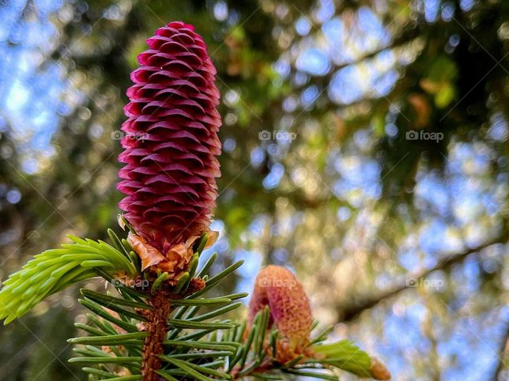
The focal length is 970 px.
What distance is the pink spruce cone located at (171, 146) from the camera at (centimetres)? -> It's about 19.1 cm away.
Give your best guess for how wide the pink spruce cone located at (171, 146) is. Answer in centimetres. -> I'd say 2.0 cm.
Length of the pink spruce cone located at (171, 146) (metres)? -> About 0.050 m, I think.
